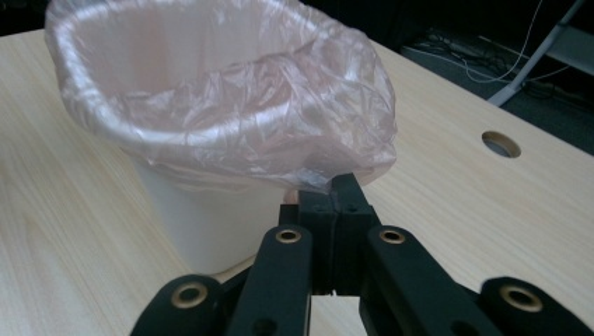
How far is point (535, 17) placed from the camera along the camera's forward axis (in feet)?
5.858

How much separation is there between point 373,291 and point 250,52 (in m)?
0.187

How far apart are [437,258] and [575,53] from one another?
1.980 metres

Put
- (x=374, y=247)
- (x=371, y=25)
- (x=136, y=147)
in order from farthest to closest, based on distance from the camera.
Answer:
(x=371, y=25) → (x=136, y=147) → (x=374, y=247)

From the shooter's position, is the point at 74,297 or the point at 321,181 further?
the point at 74,297

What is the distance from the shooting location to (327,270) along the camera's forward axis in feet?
0.270

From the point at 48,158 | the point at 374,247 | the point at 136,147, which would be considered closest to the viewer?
the point at 374,247

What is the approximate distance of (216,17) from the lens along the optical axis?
8.14 inches

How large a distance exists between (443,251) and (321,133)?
22.2 cm

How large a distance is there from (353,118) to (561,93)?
247.9 centimetres

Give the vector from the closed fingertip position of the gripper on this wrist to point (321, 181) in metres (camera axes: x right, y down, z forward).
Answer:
(0.000, -0.002, 0.000)

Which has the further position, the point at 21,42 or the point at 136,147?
the point at 21,42

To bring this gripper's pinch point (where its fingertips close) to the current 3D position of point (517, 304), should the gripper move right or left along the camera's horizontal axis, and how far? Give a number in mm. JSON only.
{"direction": "right", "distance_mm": 31}

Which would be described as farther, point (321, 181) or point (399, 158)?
point (399, 158)

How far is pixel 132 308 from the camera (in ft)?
0.689

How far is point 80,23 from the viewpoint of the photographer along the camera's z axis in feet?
0.514

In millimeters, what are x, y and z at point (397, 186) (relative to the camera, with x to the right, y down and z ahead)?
(105, 20, 317)

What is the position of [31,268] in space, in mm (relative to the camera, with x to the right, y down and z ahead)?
(-192, 73, 219)

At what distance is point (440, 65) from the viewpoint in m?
1.950

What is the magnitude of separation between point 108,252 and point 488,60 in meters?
2.458

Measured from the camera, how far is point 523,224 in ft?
1.011

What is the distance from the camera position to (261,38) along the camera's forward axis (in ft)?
0.690

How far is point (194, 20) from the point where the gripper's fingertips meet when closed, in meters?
0.159

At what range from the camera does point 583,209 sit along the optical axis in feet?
1.096

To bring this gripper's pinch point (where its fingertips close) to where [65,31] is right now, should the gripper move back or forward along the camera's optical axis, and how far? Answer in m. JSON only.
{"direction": "forward", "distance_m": 0.031}

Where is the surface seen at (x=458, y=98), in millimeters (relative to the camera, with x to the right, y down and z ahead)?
(243, -103, 453)
